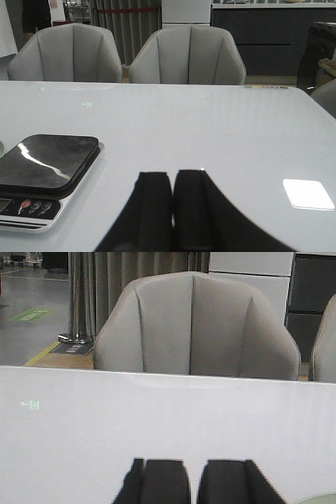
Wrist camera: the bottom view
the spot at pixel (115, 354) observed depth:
1046 millimeters
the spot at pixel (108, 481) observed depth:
504 millimeters
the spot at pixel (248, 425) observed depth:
666 millimeters
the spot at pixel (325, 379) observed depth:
1070 millimeters
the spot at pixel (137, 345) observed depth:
1096 millimeters
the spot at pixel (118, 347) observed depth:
1052 millimeters
